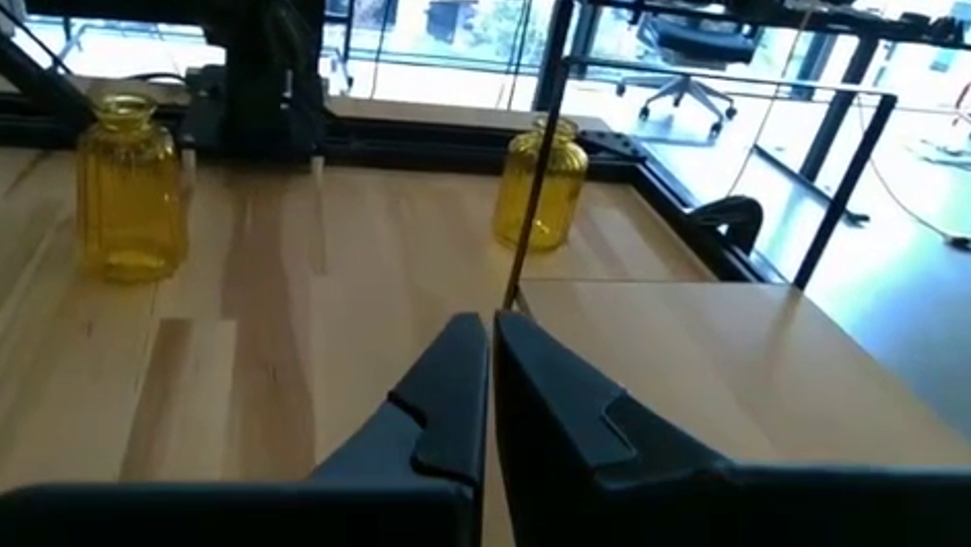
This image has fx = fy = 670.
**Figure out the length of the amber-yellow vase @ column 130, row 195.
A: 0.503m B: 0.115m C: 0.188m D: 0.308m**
B: 0.115m

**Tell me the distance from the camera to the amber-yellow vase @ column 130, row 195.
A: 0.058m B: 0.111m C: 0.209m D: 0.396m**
D: 0.396m

